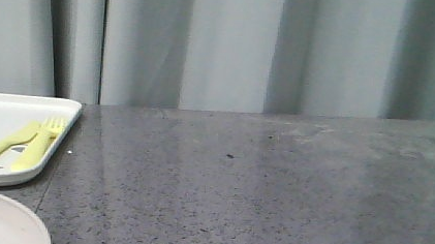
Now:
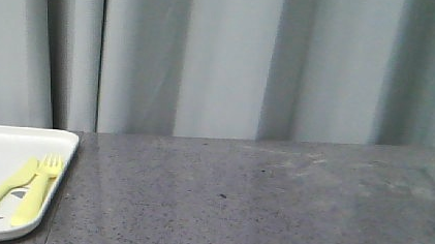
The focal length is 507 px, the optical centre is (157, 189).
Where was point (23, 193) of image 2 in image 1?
[23, 149]
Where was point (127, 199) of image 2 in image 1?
[131, 156]
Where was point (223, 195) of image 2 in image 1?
[230, 156]
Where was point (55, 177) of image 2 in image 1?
[56, 136]
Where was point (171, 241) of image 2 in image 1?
[176, 190]
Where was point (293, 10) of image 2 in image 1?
out of view
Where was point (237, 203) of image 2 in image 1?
[244, 162]
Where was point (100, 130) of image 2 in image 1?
[103, 102]
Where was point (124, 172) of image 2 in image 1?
[128, 135]
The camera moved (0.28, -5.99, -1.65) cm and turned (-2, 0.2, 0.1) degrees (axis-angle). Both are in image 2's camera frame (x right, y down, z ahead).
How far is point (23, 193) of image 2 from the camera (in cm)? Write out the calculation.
Match in image 1: (23, 149)
Lens distortion: small
Corrected for the turn = (23, 149) rotated by (2, -0.2, -0.1) degrees = (21, 131)
Parallax in y = 131 - 193 = -62 px
Pixels from centre = 131 - 189 = -58 px
Depth = (focal length * move down - pixels from centre * move ahead) / parallax = (507 * (-5.99) - (-58) * (-1.65)) / (-62) = (-3036.93 - 95.7) / (-62) = -3132.63 / (-62) = 50.5 cm
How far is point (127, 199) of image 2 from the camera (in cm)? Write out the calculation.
Match in image 1: (131, 156)
Lens distortion: small
Corrected for the turn = (131, 156) rotated by (2, -0.2, -0.1) degrees = (129, 138)
Parallax in y = 138 - 199 = -61 px
Pixels from centre = 138 - 189 = -51 px
Depth = (focal length * move down - pixels from centre * move ahead) / parallax = (507 * (-5.99) - (-51) * (-1.65)) / (-61) = (-3036.93 - 84.15) / (-61) = -3121.08 / (-61) = 51.2 cm
